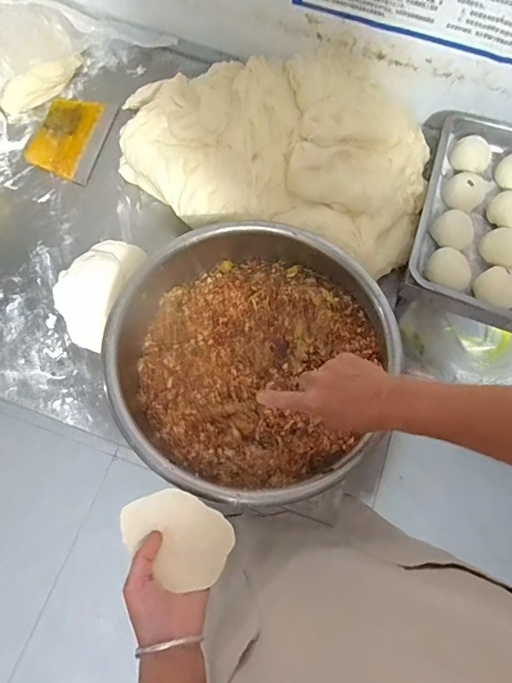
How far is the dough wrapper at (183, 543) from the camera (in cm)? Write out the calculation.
Edges: (122, 540), (235, 540)
Actual span ~ 12.3 cm
Apparent span = 235 - 122 = 113 px
Focal length ~ 440 px
Depth = focal length * actual span / apparent span = 440 * 12.3 / 113 = 47.9 cm
